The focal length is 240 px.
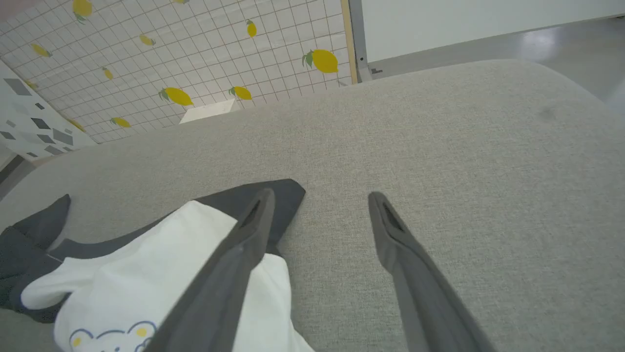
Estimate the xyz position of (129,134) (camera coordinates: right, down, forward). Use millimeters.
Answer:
(-866, -190, 1129)

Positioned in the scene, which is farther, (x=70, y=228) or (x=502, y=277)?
(x=70, y=228)

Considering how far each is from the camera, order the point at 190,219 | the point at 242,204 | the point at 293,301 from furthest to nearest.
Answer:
the point at 242,204 > the point at 190,219 > the point at 293,301

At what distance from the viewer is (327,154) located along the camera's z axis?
0.942 ft

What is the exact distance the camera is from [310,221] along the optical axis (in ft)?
0.76

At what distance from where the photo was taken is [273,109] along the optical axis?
40.1 cm

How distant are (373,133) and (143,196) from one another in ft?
1.03

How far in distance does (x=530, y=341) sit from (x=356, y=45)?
101.5 centimetres

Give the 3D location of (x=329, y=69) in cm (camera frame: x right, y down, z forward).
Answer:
(6.4, -37.7, 86.4)

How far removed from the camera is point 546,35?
93.3 cm

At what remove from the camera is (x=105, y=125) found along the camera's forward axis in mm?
1091

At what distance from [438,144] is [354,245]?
0.15 meters

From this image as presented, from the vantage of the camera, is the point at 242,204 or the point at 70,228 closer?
the point at 242,204

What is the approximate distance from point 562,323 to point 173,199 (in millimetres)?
376

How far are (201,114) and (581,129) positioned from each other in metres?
1.03

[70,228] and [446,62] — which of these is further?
[446,62]

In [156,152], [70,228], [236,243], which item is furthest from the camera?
[156,152]

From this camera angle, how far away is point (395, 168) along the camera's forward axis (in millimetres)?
251

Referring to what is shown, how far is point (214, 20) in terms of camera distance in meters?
0.76

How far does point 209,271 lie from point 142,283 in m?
0.16

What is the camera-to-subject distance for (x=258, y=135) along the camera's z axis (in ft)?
1.15

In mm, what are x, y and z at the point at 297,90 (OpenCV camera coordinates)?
(-55, -323, 928)

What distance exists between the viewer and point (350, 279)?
190 millimetres
